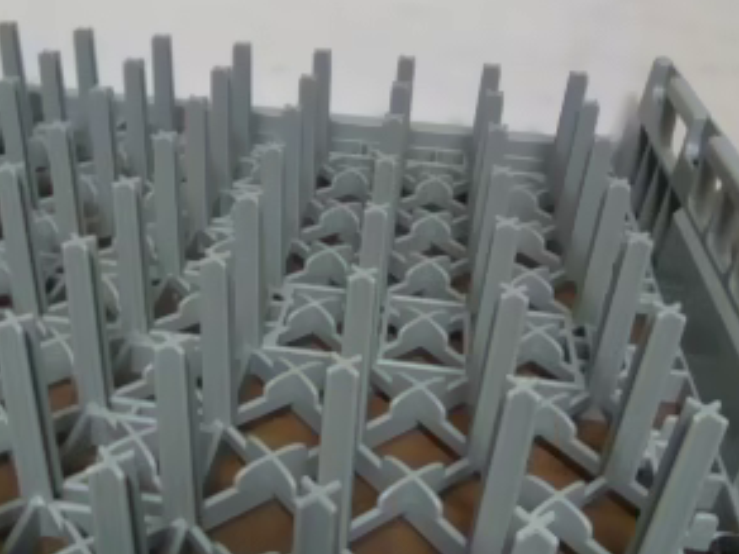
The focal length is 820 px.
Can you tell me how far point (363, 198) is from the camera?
1.702ft

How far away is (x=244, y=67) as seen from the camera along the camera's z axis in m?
0.573

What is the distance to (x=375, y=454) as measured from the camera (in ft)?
1.100

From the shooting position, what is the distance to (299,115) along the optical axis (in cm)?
50.0

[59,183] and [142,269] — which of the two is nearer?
[142,269]

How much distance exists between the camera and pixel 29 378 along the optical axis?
10.39 inches

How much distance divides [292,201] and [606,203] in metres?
0.173

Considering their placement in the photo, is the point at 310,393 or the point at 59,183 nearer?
the point at 310,393

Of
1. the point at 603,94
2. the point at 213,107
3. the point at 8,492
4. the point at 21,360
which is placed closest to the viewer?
the point at 21,360

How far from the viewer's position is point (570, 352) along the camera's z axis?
39.8 centimetres

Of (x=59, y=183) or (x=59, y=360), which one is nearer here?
(x=59, y=360)

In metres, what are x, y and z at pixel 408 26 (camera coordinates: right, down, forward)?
(0.026, -0.171, 0.564)

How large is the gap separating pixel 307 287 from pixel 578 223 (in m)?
0.160

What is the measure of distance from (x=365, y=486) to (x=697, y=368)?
0.161 m

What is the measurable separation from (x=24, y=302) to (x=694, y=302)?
31.2cm

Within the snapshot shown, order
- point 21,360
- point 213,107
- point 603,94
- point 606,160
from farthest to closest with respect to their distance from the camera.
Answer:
1. point 603,94
2. point 213,107
3. point 606,160
4. point 21,360

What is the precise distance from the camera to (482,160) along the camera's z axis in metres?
0.534

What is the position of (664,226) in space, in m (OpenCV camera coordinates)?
(0.156, -0.027, 0.449)

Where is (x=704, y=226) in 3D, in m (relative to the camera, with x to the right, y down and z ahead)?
(0.159, -0.024, 0.402)

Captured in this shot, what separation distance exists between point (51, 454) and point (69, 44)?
0.400 m

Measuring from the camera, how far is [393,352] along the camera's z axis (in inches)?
15.42

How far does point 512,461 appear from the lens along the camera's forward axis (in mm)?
252

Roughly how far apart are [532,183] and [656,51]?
12.0cm
